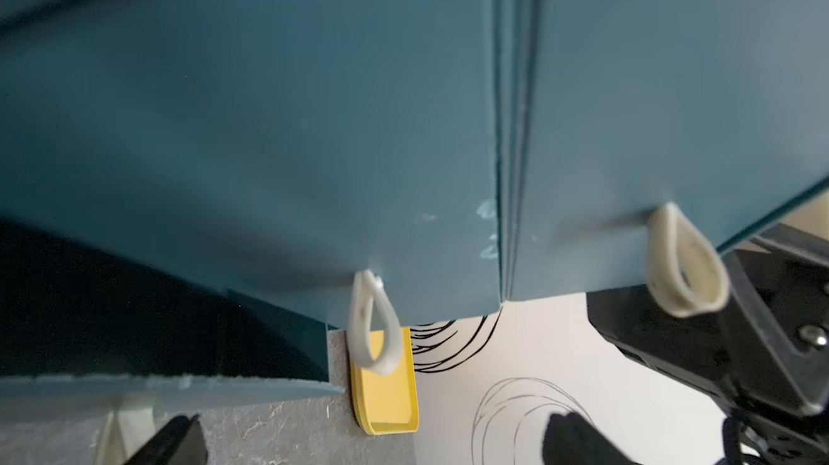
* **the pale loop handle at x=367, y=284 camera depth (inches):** 4.3
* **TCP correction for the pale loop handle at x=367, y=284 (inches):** 0.1 to the left / 0.7 up
